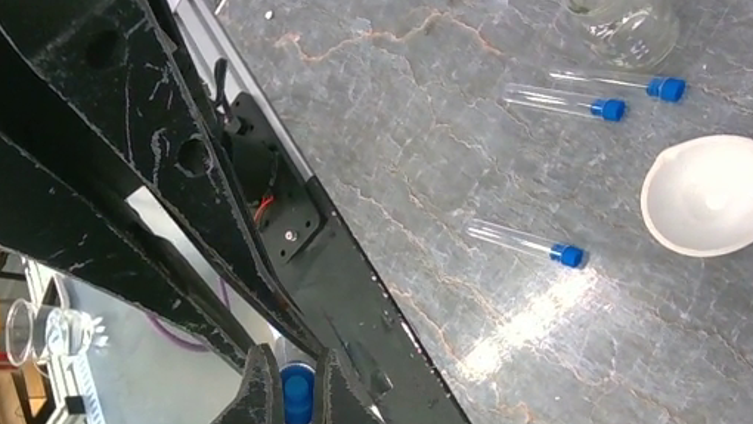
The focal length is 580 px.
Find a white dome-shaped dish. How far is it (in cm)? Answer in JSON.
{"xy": [713, 197], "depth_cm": 31.0}
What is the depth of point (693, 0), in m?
0.34
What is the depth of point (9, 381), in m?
2.69
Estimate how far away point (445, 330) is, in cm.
43.5
